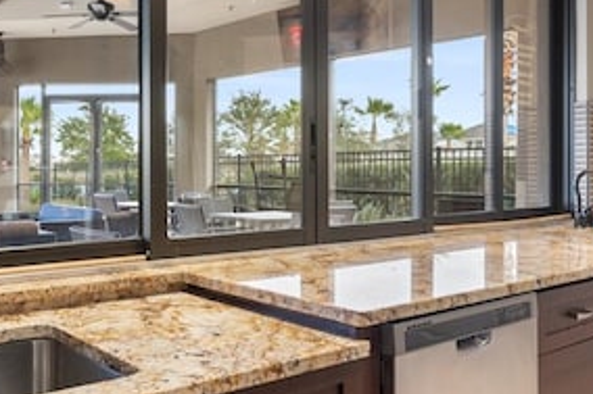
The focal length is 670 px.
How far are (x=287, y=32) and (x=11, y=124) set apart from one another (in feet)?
12.0

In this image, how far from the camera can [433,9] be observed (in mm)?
3027

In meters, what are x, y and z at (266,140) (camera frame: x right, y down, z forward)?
(-0.16, -0.28, 3.34)

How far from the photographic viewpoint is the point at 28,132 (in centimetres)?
589

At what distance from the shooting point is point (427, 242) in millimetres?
2830

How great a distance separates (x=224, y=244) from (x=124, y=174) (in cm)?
55

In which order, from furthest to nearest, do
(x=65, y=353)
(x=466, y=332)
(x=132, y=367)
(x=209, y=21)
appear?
(x=209, y=21) > (x=466, y=332) > (x=65, y=353) > (x=132, y=367)

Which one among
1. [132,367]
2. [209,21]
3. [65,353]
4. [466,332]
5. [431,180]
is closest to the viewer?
[132,367]

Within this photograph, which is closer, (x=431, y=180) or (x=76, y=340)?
(x=76, y=340)

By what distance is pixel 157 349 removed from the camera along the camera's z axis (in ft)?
4.55

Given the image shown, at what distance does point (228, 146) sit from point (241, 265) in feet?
5.52

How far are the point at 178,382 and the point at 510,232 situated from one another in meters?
2.50

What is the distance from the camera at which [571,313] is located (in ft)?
7.42

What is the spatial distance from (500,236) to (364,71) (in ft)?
3.09

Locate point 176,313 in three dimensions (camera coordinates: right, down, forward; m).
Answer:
(-0.30, 0.29, 1.69)

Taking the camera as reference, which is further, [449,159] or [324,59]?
[449,159]

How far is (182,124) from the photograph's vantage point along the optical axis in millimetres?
2945

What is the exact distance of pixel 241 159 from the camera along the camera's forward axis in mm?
3584

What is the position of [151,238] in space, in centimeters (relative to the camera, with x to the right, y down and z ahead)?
(-44, 13, 201)

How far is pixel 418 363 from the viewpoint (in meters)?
1.69

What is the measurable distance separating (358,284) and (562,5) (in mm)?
2749

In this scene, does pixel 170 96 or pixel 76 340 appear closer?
pixel 76 340

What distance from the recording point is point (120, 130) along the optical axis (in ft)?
9.01
